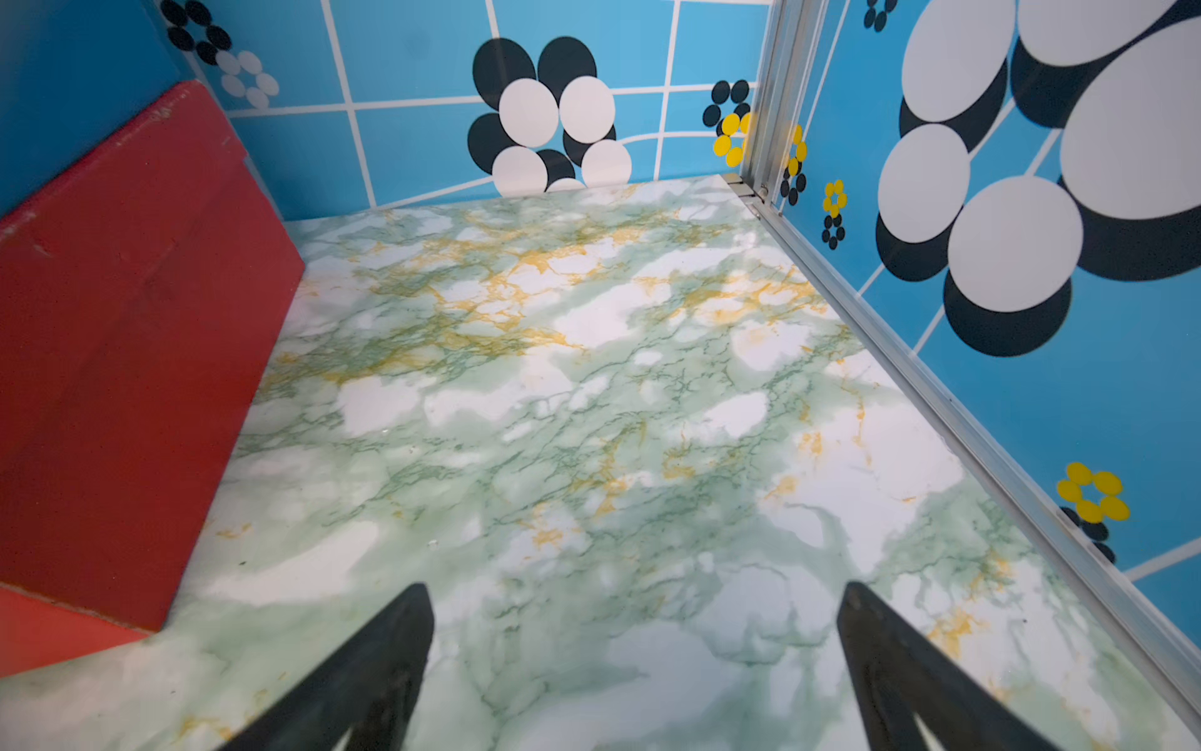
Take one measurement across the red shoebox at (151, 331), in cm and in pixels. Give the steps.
Physical span: about 21.8 cm
Opposite edges: (151, 105), (151, 631)
Span in pixels = 631 - 105 = 526 px
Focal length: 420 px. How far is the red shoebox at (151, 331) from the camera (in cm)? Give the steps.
Depth = focal length * physical span / span in pixels = 420 * 21.8 / 526 = 17.4 cm
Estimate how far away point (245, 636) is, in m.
0.17
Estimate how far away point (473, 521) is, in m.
0.20
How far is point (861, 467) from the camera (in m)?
0.23
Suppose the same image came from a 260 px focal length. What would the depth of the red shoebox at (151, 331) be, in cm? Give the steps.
Depth = focal length * physical span / span in pixels = 260 * 21.8 / 526 = 10.8 cm
